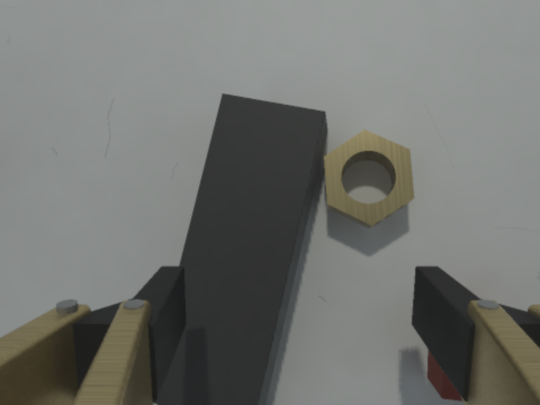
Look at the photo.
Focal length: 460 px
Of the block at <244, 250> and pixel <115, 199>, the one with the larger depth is pixel <115, 199>.
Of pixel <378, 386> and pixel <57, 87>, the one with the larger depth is pixel <57, 87>.
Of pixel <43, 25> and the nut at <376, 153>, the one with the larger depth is pixel <43, 25>.
